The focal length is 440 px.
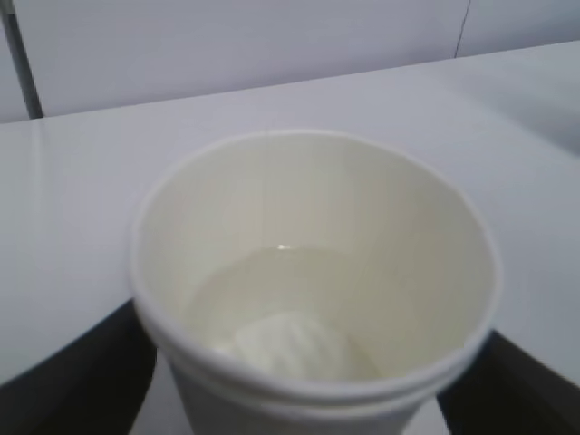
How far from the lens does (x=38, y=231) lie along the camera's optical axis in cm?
20.0

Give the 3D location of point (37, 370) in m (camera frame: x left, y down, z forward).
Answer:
(0.045, 0.030, 0.081)

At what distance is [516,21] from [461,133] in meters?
0.258

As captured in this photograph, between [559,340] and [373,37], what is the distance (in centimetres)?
30.5

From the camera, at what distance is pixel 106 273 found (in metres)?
0.182

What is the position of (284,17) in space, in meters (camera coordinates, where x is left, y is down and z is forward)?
(0.004, -0.142, 0.343)

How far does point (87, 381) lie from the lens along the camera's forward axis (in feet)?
0.270

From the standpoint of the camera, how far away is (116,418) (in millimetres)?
96

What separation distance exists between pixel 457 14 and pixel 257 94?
0.231 metres

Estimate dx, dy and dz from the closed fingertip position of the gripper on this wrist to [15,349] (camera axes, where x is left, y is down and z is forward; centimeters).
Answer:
(9.5, 1.4, 3.1)

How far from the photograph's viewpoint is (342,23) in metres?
0.373

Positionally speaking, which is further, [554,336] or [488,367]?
[554,336]

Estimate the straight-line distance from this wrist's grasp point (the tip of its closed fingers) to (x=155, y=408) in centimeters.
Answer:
5.5

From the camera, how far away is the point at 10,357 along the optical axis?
0.488 ft

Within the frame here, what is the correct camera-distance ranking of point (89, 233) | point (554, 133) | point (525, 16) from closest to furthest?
point (89, 233) → point (554, 133) → point (525, 16)

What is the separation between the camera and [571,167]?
283 millimetres

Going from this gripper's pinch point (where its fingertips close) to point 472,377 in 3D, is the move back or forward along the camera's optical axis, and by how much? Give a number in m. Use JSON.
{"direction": "back", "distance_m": 0.023}

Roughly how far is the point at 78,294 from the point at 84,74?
176 mm

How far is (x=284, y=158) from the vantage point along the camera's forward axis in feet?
0.396

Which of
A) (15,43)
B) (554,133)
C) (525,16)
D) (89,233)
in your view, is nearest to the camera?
(89,233)

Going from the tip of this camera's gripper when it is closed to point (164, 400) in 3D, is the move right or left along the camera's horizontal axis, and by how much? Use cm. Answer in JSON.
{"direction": "left", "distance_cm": 4.2}

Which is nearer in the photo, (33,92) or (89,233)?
(89,233)

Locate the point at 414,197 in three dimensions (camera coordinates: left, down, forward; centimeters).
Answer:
(-3.2, -0.1, 11.3)

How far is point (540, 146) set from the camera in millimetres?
303

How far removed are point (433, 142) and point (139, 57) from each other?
0.206 metres

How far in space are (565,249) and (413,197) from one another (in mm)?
144
